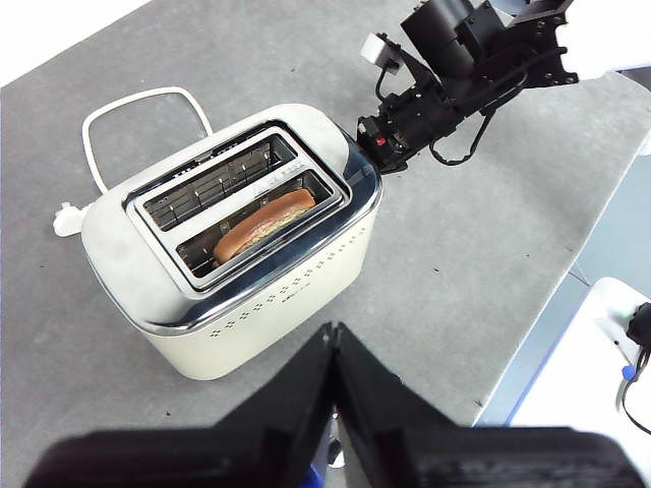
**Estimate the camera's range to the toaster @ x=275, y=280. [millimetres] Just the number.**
371

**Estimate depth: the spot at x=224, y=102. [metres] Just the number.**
0.689

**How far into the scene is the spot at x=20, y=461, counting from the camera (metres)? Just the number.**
0.452

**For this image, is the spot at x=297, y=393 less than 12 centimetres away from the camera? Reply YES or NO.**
YES

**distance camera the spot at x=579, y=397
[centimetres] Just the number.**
53.3

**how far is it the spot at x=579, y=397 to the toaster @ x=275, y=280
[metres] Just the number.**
0.395

